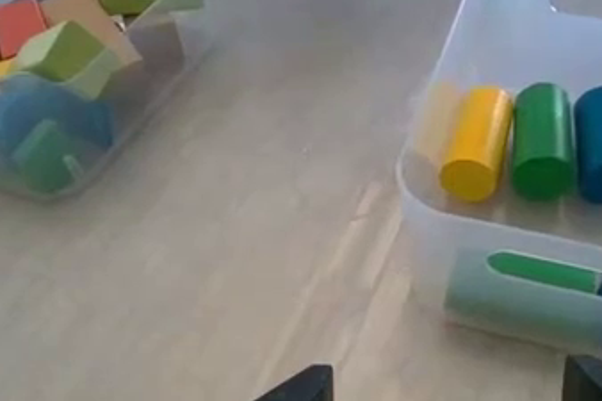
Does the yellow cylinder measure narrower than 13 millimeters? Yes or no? no
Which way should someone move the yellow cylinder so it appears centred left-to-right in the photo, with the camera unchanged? left
